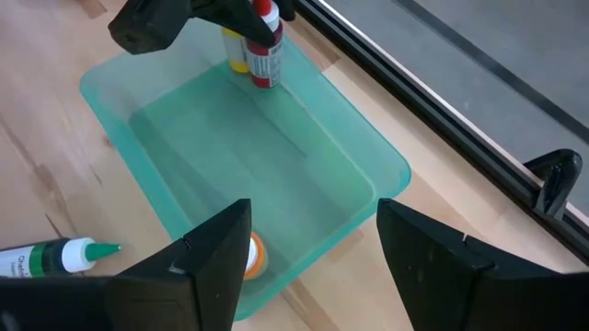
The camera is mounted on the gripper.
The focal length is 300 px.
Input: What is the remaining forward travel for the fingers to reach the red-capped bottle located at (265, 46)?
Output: roughly 0.18 m
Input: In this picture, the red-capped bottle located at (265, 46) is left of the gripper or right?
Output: left
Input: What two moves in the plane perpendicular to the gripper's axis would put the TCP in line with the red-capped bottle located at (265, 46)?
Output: left 0.04 m, up 0.06 m
